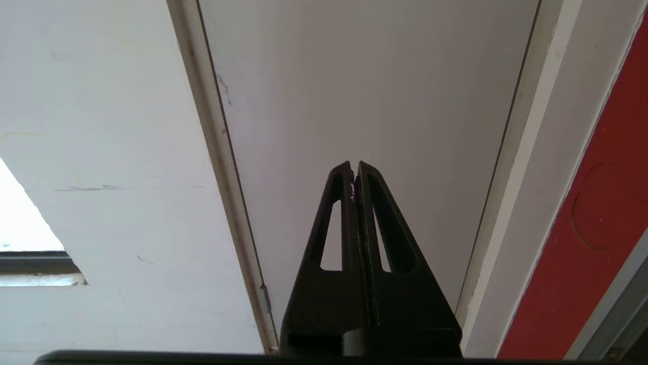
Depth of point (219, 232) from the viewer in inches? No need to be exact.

28 inches

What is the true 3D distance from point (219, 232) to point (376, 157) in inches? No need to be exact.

15 inches

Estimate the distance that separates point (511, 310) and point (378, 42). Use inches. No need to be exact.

28 inches

